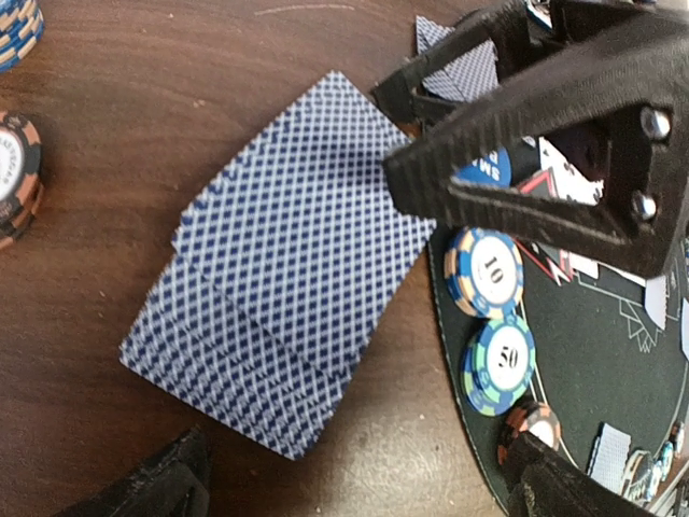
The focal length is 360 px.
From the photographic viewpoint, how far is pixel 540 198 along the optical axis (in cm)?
8.3

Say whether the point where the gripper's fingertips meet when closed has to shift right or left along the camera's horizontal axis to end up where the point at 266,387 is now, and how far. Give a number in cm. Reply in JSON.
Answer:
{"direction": "left", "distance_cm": 2.6}

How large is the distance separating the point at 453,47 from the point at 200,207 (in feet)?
0.37

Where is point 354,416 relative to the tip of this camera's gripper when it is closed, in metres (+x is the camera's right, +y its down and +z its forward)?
(-0.001, -0.001, 0.027)

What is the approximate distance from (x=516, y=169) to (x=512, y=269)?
64 millimetres

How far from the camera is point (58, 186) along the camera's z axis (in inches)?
3.50

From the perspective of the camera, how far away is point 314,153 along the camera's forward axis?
0.12 meters

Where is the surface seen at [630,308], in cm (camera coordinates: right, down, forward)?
(21.4, 3.1, 22.4)

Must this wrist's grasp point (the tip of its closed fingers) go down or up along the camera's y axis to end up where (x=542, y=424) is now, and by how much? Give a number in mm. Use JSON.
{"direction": "down", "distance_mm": 20}

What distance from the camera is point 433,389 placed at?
136 mm

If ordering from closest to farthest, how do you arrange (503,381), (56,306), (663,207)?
(663,207), (56,306), (503,381)

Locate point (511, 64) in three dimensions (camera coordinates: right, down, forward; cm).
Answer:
(6.7, -8.7, 12.7)

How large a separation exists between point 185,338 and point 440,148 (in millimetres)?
81

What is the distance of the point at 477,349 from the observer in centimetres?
13.8

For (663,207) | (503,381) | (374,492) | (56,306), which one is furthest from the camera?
(503,381)

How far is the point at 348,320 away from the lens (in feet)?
0.37

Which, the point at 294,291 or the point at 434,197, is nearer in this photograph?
the point at 434,197

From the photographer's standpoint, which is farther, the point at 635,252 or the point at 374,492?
the point at 374,492

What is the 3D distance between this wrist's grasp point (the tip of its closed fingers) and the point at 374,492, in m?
0.04

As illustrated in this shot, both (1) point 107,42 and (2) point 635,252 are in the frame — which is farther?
(1) point 107,42

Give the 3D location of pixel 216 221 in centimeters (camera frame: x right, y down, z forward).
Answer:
(-3.9, -1.3, 9.7)

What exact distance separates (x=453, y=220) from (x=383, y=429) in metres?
0.08

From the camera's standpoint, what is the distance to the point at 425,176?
0.263 ft

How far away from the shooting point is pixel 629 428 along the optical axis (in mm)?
206

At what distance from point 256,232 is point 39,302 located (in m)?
0.07

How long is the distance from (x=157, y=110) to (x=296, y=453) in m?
0.12

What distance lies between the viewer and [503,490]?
0.14m
